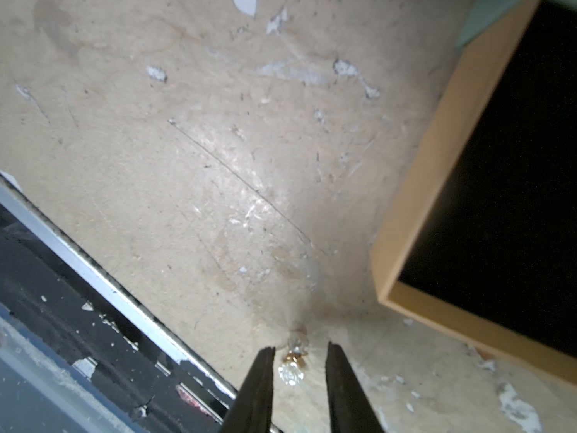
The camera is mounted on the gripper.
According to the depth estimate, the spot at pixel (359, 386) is 2.9in from the camera.
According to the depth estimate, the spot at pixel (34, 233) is 5.1in from the camera.
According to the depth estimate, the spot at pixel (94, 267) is 5.1in from the camera.
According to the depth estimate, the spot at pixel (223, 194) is 4.2in from the camera.
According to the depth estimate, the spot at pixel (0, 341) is 5.8in from the camera.
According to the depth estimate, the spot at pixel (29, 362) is 5.8in from the camera.
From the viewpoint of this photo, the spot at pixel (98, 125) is 4.3in away.
